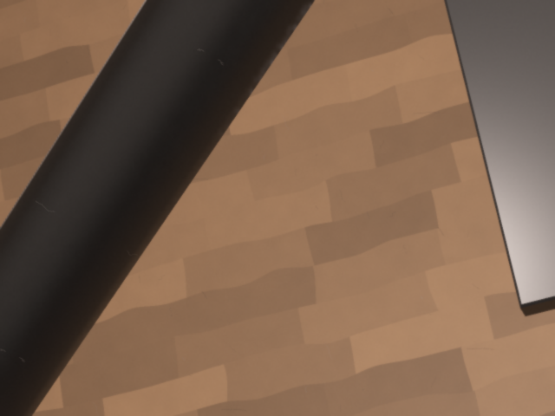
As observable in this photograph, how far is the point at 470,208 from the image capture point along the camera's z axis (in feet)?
5.574

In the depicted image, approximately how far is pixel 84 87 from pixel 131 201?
151.9cm

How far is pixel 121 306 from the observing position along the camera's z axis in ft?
5.928

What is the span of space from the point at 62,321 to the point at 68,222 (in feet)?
0.117

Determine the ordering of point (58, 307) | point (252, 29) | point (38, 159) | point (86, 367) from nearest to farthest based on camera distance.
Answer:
point (252, 29)
point (58, 307)
point (86, 367)
point (38, 159)

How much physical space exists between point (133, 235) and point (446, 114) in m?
1.333

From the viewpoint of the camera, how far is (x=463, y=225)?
169.5 centimetres

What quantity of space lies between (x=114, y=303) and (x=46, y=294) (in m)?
1.375

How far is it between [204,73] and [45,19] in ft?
5.293

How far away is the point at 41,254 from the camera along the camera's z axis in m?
0.444

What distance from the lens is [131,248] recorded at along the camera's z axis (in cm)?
45.0

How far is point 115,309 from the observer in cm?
180.8

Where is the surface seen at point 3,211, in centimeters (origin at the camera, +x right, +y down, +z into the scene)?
(-38.2, 0.4, 190.9)

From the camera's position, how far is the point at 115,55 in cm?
43.6

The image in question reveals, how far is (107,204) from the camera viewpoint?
1.433 feet

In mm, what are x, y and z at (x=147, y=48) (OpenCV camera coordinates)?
(-40, -49, 425)

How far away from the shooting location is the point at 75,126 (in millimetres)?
441

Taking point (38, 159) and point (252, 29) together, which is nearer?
point (252, 29)

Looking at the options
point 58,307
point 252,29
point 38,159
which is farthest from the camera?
point 38,159

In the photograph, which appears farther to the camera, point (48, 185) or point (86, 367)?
point (86, 367)

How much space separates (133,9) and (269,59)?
1542mm

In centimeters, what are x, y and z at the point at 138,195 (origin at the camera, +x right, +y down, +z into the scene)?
(-4.5, -0.4, 43.7)
